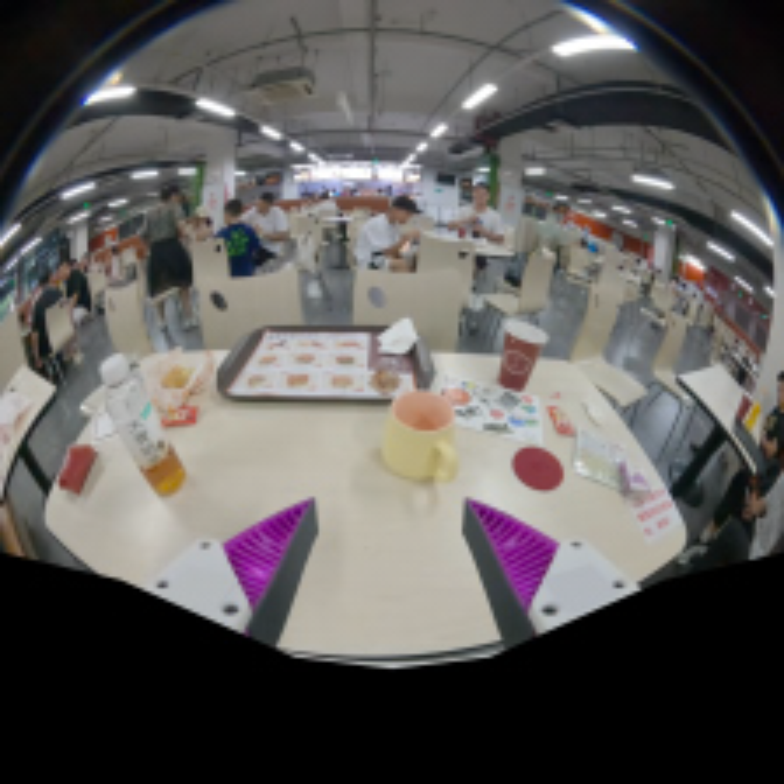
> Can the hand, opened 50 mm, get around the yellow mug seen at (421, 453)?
no
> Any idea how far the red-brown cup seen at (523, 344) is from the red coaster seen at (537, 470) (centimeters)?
The red-brown cup seen at (523, 344) and the red coaster seen at (537, 470) are 24 cm apart.
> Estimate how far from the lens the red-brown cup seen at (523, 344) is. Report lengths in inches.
Along the camera's viewing axis, the red-brown cup seen at (523, 344) is 21 in out.
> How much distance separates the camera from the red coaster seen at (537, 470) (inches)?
The camera is separated from the red coaster seen at (537, 470) by 17 in.
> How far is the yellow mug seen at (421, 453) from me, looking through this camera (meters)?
The camera sees the yellow mug seen at (421, 453) at a depth of 0.37 m.
